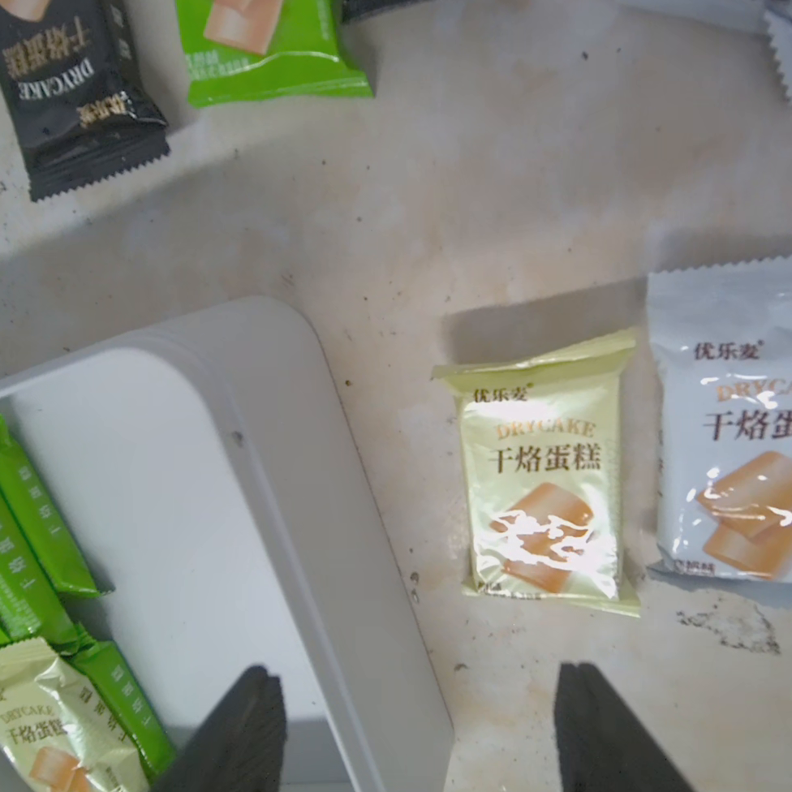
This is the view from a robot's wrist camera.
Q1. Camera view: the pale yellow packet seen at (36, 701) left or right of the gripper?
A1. left

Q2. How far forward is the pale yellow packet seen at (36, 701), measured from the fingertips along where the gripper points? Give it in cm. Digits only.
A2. 6.5

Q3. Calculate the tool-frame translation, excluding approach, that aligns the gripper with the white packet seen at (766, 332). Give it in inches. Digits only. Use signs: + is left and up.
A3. -3.3, 1.3

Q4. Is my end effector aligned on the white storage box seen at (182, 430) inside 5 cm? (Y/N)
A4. N

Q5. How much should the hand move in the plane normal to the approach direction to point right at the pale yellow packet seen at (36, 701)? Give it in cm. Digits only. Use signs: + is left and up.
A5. 14.6, -11.1

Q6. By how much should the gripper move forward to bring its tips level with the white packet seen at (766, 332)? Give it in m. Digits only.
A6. 0.062

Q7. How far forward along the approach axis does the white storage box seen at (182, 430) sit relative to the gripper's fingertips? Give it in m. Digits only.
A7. 0.101

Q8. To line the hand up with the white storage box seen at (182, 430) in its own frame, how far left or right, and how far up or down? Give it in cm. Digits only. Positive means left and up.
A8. 8.8, -2.2

